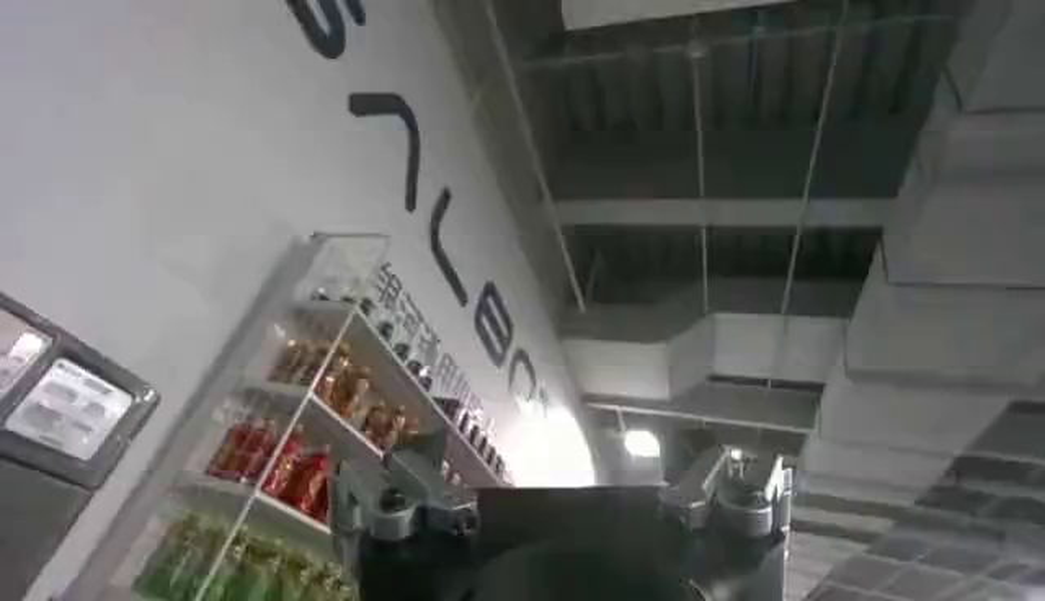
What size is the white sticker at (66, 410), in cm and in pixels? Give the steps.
Actual size: about 10.0 cm
Edge pixels: (31, 390), (109, 434)
Apparent size = sqrt((109 - 31)^2 + (434 - 390)^2) = 90 px
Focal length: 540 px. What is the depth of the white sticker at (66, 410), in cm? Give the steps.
Depth = focal length * actual size / apparent size = 540 * 10.0 / 90 = 60.0 cm
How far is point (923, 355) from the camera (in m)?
3.976
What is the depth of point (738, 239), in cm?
478.0
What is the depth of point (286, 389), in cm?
174.7
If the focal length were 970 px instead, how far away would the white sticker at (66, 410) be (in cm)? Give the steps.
Depth = focal length * actual size / apparent size = 970 * 10.0 / 90 = 107.8 cm
